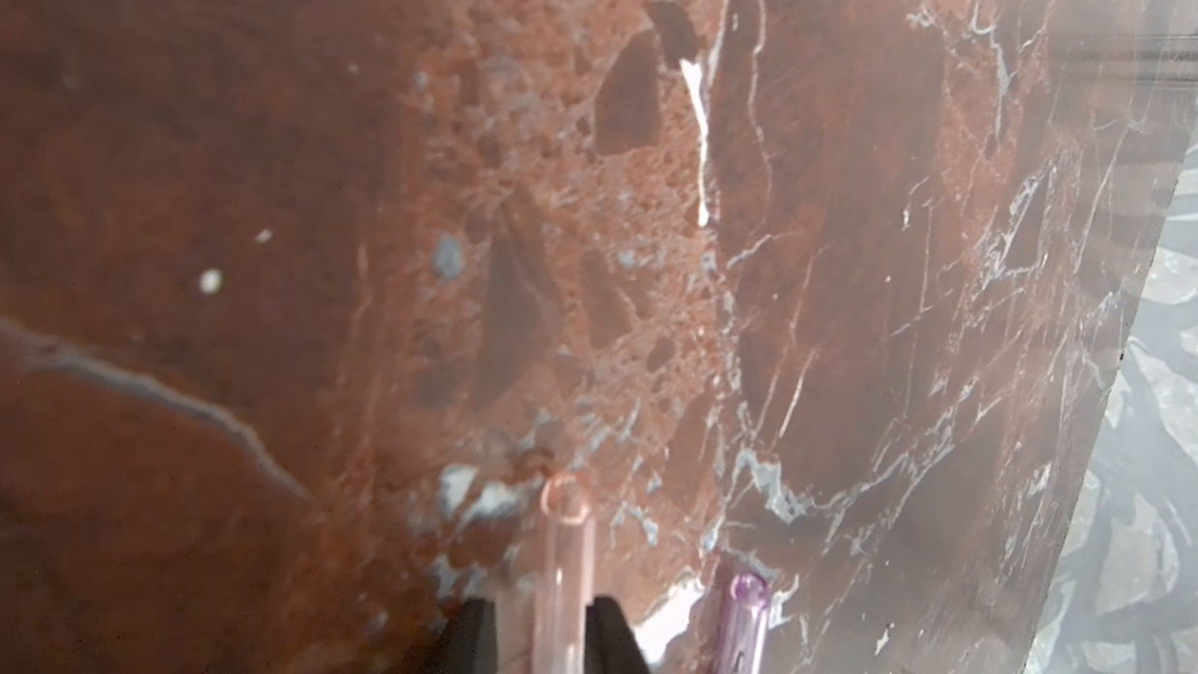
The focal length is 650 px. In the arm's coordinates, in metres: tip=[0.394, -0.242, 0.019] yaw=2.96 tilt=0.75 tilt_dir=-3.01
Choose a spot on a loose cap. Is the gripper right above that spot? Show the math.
Loose cap: pixel (565, 548)
Spot straight below the gripper: (507, 604)
Gap right in the image ≈ 0.010 m
Gap up in the image ≈ 0.007 m
Image right, in the arm's axes = (cos(yaw), sin(yaw)) = (cos(2.96), sin(2.96)) = (-0.984, 0.181)
Image up, in the arm's axes = (-sin(yaw), cos(yaw)) = (-0.181, -0.984)
Move = gap right * image right + gap up * image up = 0.010 * (-0.984, 0.181) + 0.007 * (-0.181, -0.984) = (-0.011, -0.005) m
Target = tip + move = (0.394, -0.242) + (-0.011, -0.005) = (0.383, -0.247) m
Length of the move = sqrt((-0.011)^2 + (-0.005)^2) = 0.012 m
Lined up (within 0.02 m)? 0.012 < 0.02, so yes
